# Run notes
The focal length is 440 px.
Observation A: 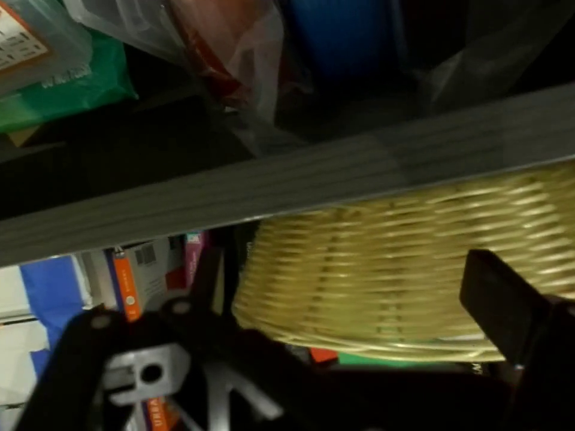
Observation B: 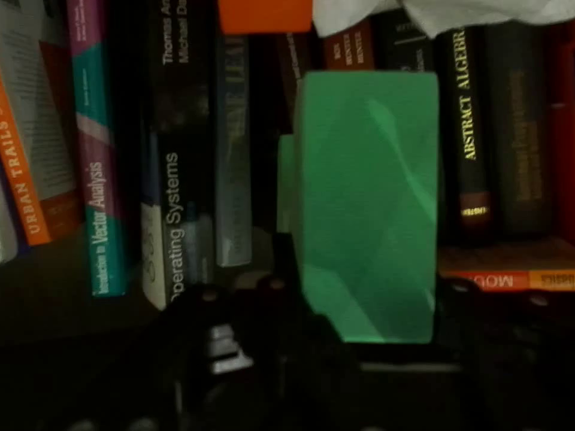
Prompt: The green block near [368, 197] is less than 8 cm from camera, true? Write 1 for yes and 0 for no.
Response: 0

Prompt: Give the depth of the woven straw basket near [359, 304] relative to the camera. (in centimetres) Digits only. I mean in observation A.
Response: 20.3

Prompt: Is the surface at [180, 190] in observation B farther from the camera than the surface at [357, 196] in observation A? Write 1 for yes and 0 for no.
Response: 1

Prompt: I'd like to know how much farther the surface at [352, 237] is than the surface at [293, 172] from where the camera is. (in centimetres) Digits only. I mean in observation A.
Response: 4.0

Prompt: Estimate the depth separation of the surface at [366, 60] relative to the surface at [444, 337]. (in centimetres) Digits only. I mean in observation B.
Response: 15.7

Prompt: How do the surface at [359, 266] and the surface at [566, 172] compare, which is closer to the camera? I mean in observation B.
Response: surface at [359, 266]

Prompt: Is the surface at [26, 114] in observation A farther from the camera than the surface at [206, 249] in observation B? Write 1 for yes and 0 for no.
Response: 1

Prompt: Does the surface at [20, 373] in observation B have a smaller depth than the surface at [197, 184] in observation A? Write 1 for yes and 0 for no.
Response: 0

